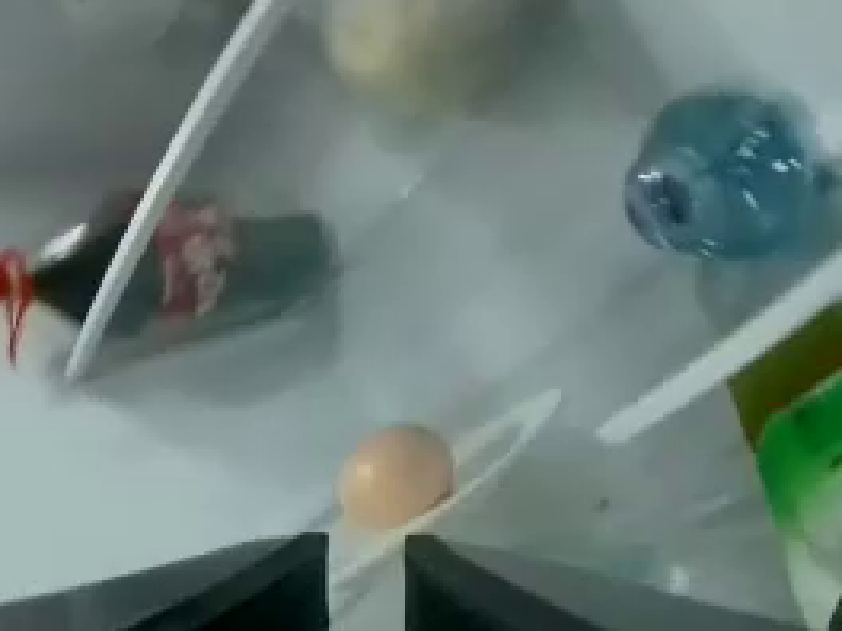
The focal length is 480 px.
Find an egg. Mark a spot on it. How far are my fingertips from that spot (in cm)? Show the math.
Where the fingertips would meet: at (335, 542), depth ≈ 10.7 cm
Egg: at (397, 476), depth ≈ 21.3 cm
Forward = object depth - fingertip depth = 21.3 - 10.7 = 10.6 cm
Right of the fingertips ≈ 2.2 cm
Down from the fingertips ≈ 2.0 cm
Straight-line distance = sqrt(forward^2 + right^2 + down^2) = sqrt(10.6^2 + 2.2^2 + 2.0^2) = 11.0 cm
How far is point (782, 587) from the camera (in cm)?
26.1
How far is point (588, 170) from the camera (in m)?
0.360
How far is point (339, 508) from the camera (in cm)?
40.6
